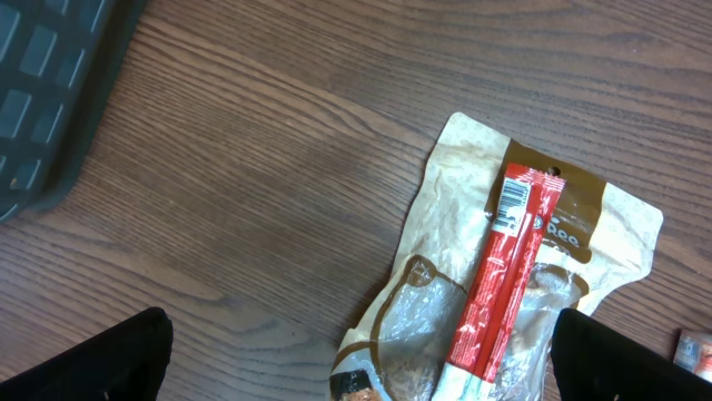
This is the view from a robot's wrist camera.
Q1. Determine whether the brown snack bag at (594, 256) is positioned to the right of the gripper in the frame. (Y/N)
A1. Y

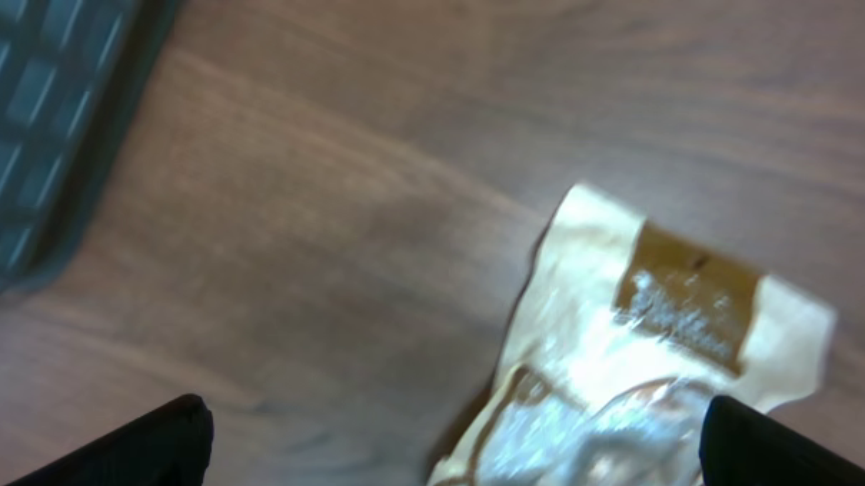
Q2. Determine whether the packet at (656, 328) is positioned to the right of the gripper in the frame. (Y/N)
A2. Y

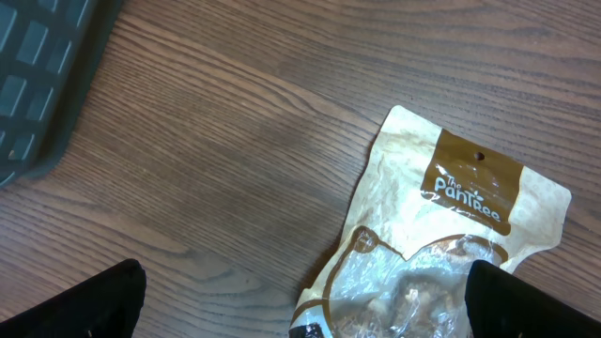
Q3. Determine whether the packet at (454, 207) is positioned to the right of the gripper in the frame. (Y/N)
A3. Y

